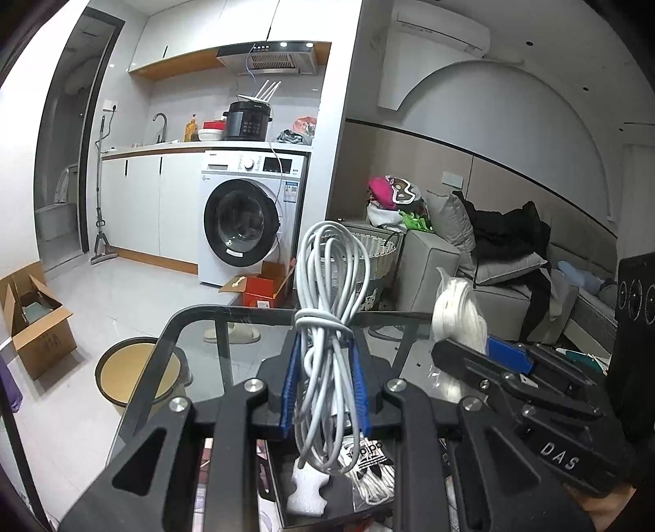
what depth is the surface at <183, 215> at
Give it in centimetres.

140.5 cm

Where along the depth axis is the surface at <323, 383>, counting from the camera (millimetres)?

98 mm

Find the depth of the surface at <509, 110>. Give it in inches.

53.7 in

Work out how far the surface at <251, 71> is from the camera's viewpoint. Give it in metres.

1.428 m

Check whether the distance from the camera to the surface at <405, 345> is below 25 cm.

no

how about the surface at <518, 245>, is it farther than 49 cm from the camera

yes

